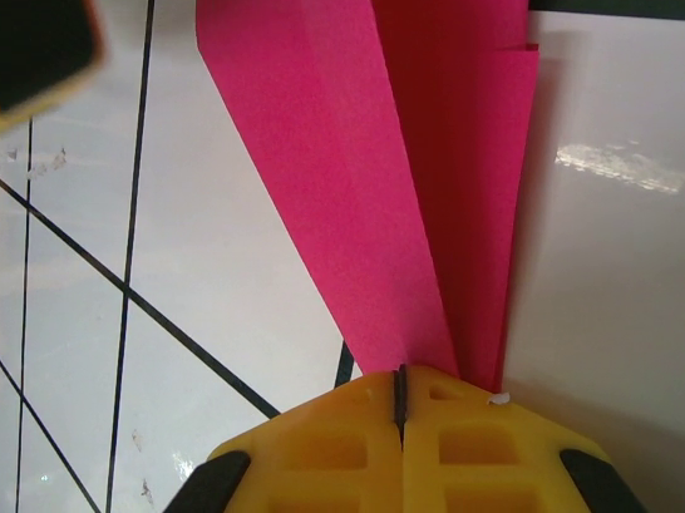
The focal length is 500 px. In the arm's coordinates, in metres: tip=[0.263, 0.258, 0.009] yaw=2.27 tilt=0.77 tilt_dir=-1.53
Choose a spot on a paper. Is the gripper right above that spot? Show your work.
Paper: at (355, 37)
Where the gripper would land: (412, 395)
Error right in the image: about 0.001 m
Error up in the image: about 0.065 m
Image right, in the arm's axes = (cos(yaw), sin(yaw)) = (cos(2.27), sin(2.27)) = (-0.644, 0.765)
Image up, in the arm's axes = (-sin(yaw), cos(yaw)) = (-0.765, -0.644)
Move = error right * image right + error up * image up = 0.001 * (-0.644, 0.765) + 0.065 * (-0.765, -0.644) = (-0.050, -0.041) m
Goal = tip + move = (0.263, 0.258) + (-0.050, -0.041) = (0.213, 0.217) m
Length of the move = sqrt((-0.050)^2 + (-0.041)^2) = 0.065 m
Lined up (within 0.02 m)? 0.065 >= 0.02, so no
